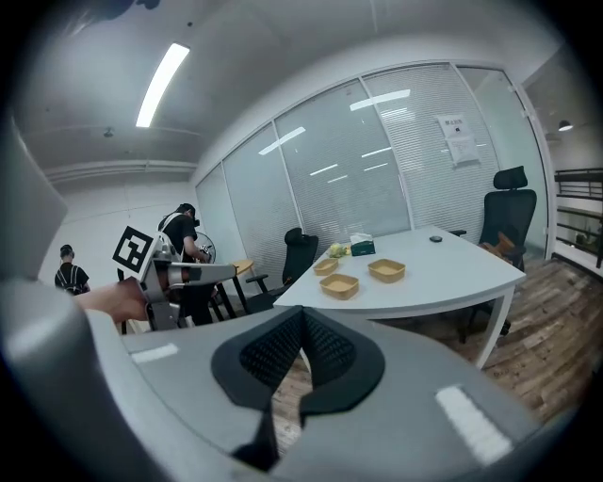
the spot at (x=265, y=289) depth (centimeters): 148.7
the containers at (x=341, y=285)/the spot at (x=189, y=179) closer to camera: containers at (x=341, y=285)
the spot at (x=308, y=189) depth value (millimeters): 1469
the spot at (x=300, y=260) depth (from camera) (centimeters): 140.7
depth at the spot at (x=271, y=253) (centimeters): 191.0
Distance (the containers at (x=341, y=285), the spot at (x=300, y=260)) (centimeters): 83.3
